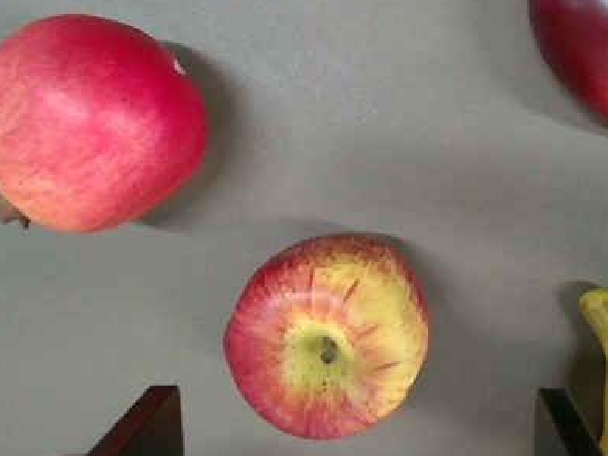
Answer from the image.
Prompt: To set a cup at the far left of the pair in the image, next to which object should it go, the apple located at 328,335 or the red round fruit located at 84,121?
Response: The red round fruit.

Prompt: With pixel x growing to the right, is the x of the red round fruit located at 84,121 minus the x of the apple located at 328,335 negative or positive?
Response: Negative.

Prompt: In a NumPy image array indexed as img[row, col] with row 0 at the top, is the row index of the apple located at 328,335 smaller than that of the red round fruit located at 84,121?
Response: No.

